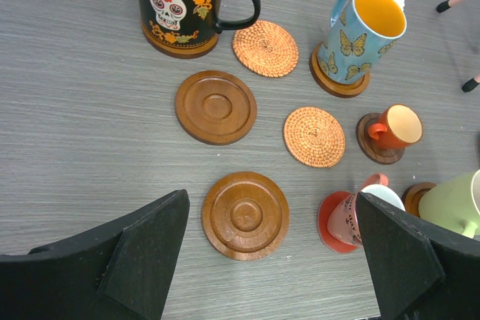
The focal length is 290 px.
<question>Compared with panning right, does panning the camera left carry less or more chance of the pink mug at pixel column 342, row 226 blocking the middle of the view?</question>
<answer>Less</answer>
<question>Drawing a vertical divider line midway between the orange cup and the green mug at pixel column 471, row 205, which side of it is the green mug at pixel column 471, row 205 on, right or left?</question>
<answer>Right</answer>
<question>Should the camera pan left to bring the orange cup to the centre of the shot?</question>
<answer>No</answer>
<question>Viewing this photo on a small screen that starts at the top and scrolls down, which of the green mug at pixel column 471, row 205 or the orange cup comes into view first?</question>
<answer>The orange cup</answer>
<question>Which side of the red coaster at pixel column 332, row 200 do I nudge, right or left, so it ends up farther from the middle of the image?</question>
<answer>Left</answer>
<question>Scanning this photo from top to bottom, which of the green mug at pixel column 471, row 205 or the orange cup do you reach last?</question>
<answer>The green mug</answer>
